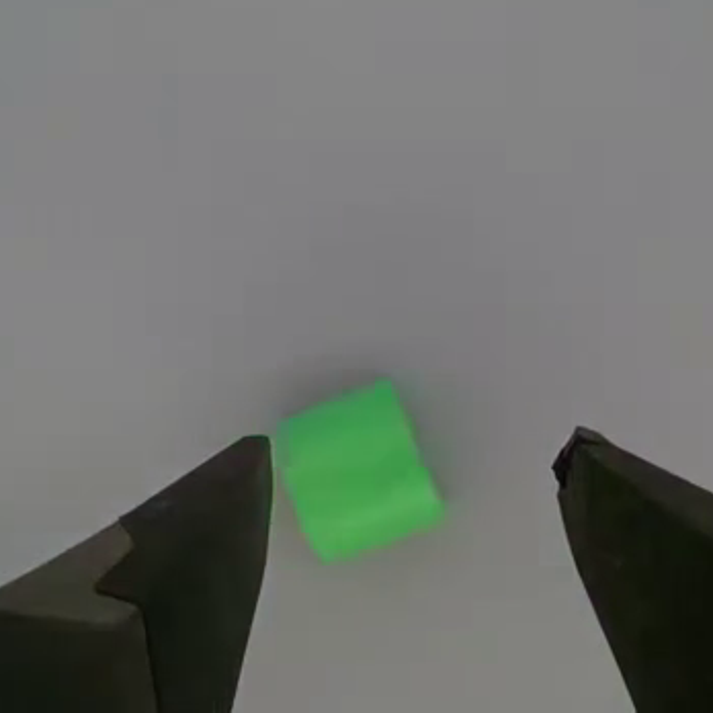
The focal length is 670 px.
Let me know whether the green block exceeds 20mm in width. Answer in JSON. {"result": true}
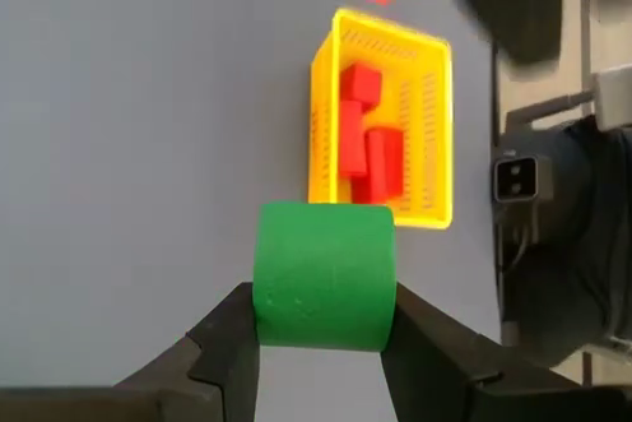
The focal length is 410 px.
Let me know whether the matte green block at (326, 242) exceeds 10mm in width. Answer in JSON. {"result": true}
